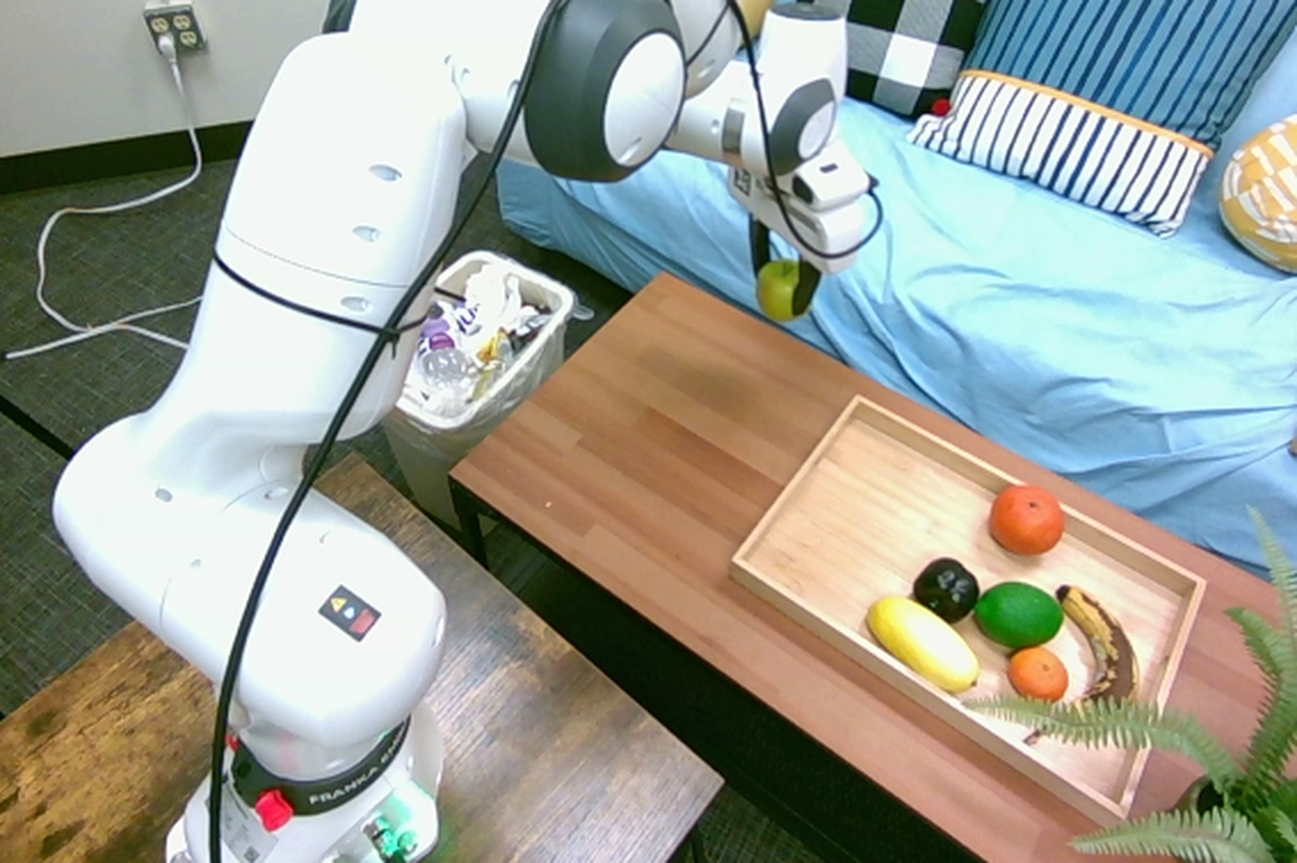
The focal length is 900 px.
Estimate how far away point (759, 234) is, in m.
1.05
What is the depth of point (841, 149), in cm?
91.6
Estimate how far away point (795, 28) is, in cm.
82.1
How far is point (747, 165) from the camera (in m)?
0.83
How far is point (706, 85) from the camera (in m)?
0.64
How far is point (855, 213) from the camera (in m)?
0.90
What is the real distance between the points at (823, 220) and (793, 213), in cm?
6.4
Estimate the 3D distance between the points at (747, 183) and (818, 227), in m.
0.13
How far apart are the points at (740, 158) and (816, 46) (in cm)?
12.2
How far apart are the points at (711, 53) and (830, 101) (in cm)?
25.4
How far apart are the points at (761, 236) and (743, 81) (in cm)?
27.5
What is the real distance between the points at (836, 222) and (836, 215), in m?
0.007
